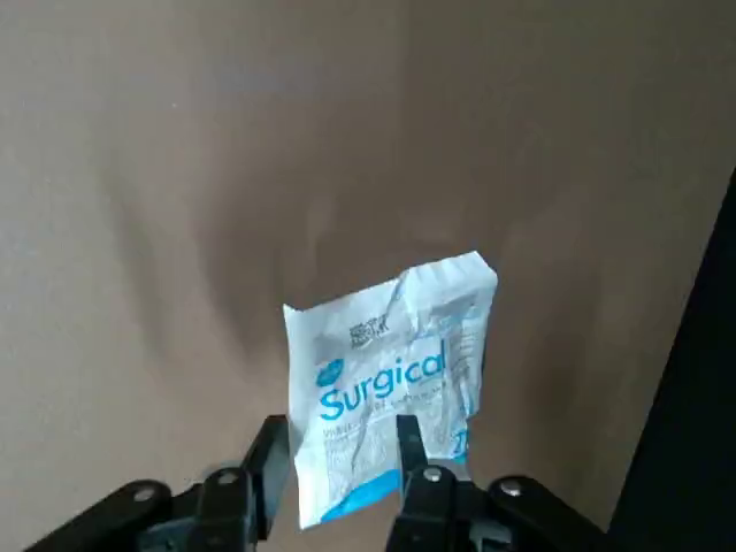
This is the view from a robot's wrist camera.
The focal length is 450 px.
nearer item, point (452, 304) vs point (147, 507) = Point (147, 507).
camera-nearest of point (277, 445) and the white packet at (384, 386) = Point (277, 445).
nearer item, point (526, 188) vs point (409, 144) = Point (409, 144).
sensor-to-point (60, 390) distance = 13.5 centimeters.
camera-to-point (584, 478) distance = 34.6 centimeters.
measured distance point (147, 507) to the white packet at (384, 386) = 8.3 centimeters.
